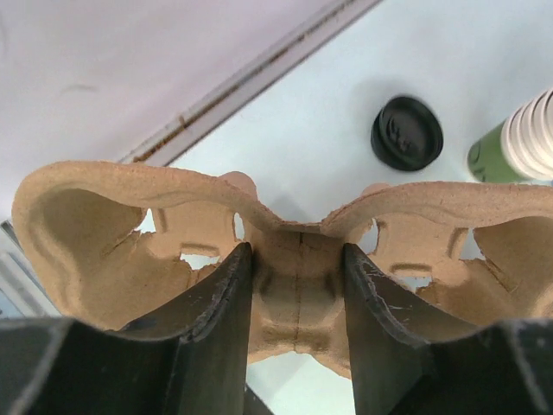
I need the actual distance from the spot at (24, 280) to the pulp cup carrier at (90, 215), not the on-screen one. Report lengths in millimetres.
360 millimetres
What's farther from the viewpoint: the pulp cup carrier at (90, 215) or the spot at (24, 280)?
The spot at (24, 280)
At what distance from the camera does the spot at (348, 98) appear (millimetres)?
486 millimetres
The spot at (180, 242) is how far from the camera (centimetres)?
15.8 centimetres
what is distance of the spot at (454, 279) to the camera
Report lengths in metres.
0.149 metres
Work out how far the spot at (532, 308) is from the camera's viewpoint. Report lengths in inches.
5.0 inches
